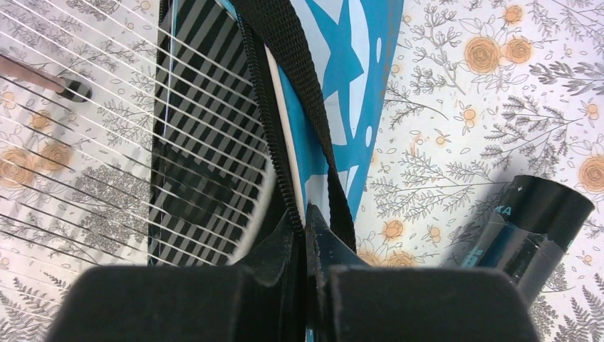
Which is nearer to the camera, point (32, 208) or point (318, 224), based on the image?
point (318, 224)

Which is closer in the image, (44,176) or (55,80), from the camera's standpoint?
(55,80)

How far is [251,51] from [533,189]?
0.961 feet

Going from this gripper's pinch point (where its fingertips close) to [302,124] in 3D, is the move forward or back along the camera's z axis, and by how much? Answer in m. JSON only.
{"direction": "back", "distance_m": 0.025}

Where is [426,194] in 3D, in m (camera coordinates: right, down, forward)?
(0.128, 0.022, 0.325)

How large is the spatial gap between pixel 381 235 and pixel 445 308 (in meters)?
0.304

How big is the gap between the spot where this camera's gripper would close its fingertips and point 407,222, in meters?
0.209

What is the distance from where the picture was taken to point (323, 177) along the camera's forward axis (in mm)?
150

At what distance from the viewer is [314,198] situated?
5.50 inches

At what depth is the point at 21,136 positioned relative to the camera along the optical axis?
30.5 centimetres

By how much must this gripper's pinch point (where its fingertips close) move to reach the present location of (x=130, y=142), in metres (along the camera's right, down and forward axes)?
(-0.176, -0.051, 0.161)

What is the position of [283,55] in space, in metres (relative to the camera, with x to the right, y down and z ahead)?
(-0.008, -0.043, 0.111)

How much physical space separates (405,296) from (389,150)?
304 millimetres

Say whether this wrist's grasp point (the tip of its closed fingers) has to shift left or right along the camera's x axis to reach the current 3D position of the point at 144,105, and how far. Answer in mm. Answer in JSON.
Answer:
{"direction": "left", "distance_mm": 162}

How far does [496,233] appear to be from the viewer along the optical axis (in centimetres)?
28.7

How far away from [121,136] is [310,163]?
261mm

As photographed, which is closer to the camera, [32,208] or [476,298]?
[476,298]

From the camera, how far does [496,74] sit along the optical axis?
32.8 cm

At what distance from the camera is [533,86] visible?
1.081 ft

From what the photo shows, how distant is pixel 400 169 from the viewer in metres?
0.324

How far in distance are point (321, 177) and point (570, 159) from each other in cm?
33.7

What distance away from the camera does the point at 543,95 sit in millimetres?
330

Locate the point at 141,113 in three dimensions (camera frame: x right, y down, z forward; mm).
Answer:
(-166, -62, 311)

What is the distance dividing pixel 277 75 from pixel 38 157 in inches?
12.80

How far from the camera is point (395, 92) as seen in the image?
323 mm

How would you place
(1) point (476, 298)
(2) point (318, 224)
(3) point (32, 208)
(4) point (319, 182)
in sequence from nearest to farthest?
(1) point (476, 298) < (2) point (318, 224) < (4) point (319, 182) < (3) point (32, 208)

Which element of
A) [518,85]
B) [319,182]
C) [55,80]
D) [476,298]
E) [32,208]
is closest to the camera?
[476,298]
